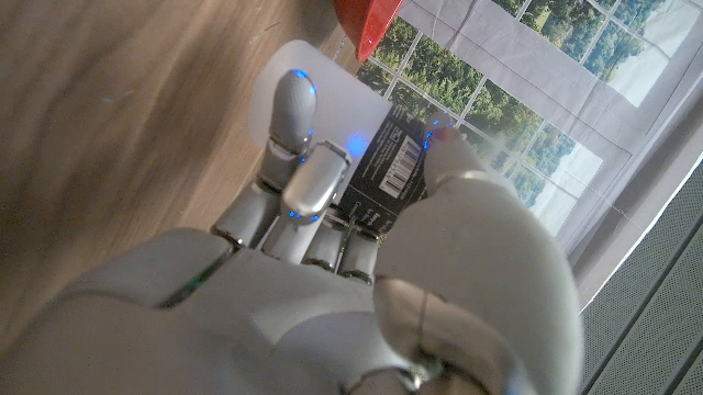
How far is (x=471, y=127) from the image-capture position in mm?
652

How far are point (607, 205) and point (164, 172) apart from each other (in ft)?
3.209

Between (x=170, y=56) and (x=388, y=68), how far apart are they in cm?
60.1

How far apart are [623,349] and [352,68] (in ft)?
5.194

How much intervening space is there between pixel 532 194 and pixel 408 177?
28.56 inches

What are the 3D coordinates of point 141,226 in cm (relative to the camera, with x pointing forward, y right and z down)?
(16.3, -14.3, 1.2)

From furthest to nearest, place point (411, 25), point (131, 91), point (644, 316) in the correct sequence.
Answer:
1. point (644, 316)
2. point (411, 25)
3. point (131, 91)

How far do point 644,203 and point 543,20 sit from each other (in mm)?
528

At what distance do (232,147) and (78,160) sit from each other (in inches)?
4.94

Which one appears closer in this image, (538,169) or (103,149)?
(103,149)

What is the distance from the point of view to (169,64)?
0.117m

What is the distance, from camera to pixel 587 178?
2.215ft

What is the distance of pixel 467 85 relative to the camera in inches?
25.14

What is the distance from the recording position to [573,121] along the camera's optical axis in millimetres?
656

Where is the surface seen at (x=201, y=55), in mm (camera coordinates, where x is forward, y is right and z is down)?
(132, -82, -75)

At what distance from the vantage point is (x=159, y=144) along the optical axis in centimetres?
13.9

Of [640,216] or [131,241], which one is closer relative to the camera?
[131,241]

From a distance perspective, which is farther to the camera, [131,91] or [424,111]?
[424,111]

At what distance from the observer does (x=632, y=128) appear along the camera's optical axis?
660mm

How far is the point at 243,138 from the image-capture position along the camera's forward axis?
23.3 centimetres

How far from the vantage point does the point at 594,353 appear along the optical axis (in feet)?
3.834

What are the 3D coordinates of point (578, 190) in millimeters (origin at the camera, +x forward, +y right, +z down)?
(679, 615, -41)

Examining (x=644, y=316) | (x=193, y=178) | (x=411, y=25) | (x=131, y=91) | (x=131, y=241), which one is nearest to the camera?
(x=131, y=91)
